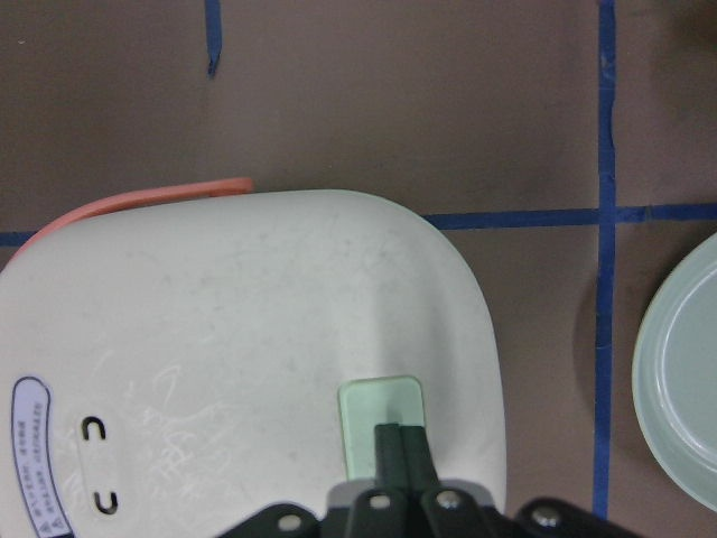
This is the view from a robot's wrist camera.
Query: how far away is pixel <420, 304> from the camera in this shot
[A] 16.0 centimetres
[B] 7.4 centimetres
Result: A
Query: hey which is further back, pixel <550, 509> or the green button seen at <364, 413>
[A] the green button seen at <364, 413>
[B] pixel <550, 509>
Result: A
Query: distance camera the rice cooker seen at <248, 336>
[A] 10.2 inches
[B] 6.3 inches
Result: B
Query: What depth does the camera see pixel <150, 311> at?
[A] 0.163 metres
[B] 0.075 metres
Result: A
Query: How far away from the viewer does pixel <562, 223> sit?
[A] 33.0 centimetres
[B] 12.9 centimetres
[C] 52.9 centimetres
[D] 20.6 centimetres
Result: A
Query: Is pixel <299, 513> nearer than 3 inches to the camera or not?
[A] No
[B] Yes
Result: A
